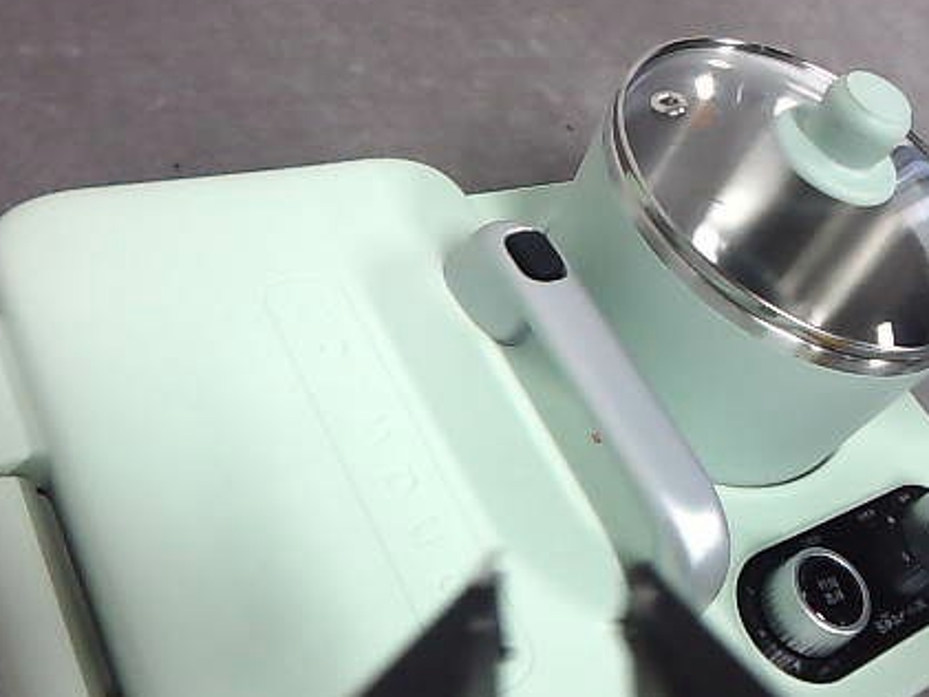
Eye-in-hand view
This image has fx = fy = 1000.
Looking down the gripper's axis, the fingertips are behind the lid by 24.0 centimetres.
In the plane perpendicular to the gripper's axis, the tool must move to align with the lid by 7.2 centimetres right and 0.9 centimetres up.
